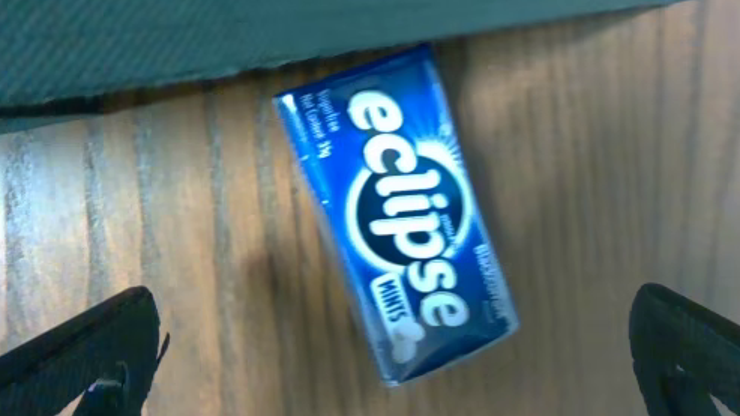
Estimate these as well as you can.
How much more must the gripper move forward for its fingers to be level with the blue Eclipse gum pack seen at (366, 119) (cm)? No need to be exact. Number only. 3
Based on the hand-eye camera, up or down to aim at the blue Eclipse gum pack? up
